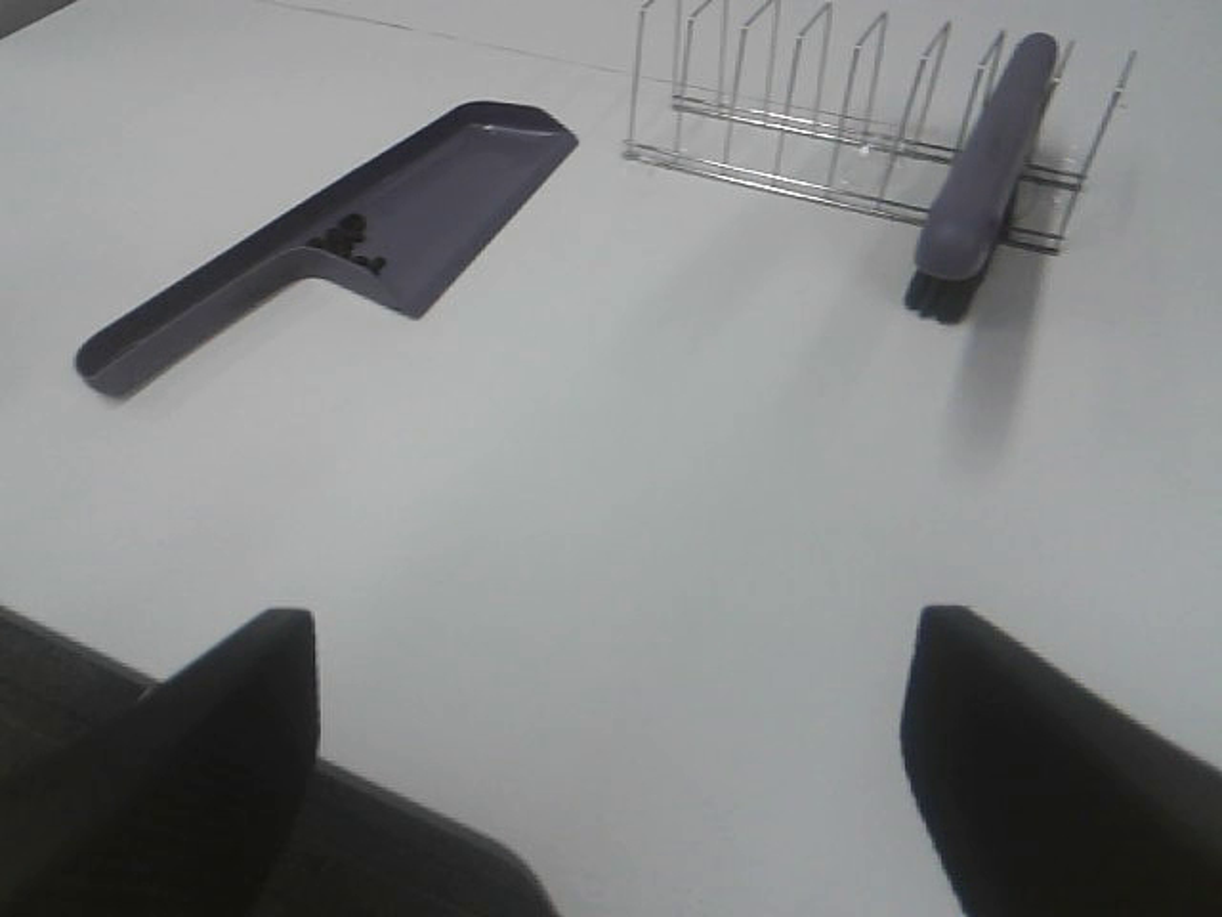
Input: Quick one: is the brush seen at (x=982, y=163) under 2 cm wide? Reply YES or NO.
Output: NO.
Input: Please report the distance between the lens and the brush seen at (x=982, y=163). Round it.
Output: 47 cm.
